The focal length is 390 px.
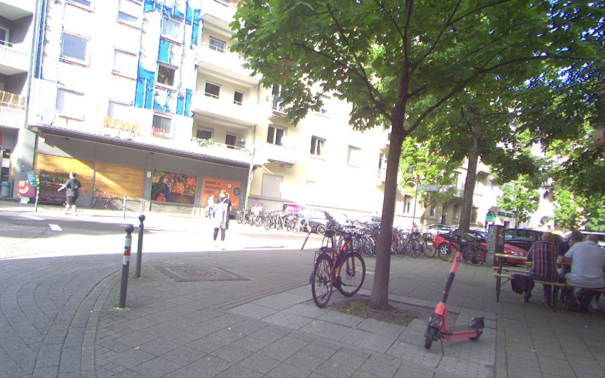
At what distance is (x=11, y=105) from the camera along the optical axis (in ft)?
62.3

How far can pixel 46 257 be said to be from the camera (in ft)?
23.3

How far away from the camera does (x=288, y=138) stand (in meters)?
28.8

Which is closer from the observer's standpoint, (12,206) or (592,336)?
(592,336)

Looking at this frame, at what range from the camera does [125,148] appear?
21843 millimetres

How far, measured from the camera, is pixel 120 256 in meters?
7.91

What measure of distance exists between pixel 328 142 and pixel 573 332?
2663cm

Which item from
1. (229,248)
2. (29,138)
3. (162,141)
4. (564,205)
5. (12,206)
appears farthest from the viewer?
(564,205)

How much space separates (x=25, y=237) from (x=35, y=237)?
0.22 m

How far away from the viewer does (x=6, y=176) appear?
1934 cm

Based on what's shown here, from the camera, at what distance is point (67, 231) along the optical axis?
1086cm

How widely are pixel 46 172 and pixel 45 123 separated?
93.3 inches

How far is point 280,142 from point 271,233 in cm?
1197

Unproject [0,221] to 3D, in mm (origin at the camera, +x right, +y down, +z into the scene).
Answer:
(-8762, 905, 11179)

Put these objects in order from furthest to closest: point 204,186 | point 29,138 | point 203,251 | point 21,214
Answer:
point 204,186 → point 29,138 → point 21,214 → point 203,251

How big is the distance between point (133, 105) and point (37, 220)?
11150 millimetres

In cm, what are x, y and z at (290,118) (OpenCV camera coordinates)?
(-19, -111, 645)

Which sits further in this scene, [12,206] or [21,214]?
[12,206]

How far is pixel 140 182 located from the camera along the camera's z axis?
22398 mm

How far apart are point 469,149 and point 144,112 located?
1762 centimetres

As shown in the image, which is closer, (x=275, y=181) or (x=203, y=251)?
(x=203, y=251)

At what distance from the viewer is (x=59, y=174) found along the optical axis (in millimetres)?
19953

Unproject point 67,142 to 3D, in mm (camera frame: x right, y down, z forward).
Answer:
(-12142, -2297, 20138)
